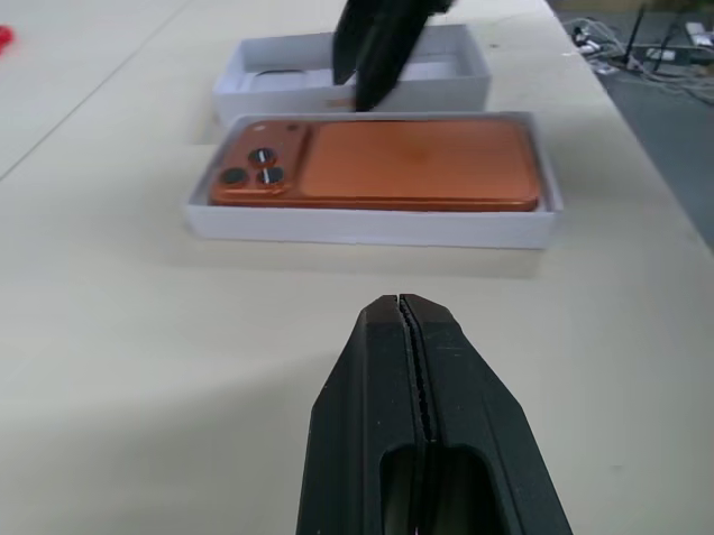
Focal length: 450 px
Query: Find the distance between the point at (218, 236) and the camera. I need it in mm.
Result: 229 mm
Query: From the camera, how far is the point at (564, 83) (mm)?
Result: 322 mm
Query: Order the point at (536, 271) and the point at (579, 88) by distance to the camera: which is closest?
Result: the point at (536, 271)
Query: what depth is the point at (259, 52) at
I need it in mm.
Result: 348 mm
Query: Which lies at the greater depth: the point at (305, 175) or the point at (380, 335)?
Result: the point at (305, 175)
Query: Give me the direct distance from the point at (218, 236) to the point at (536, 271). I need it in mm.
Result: 157 mm
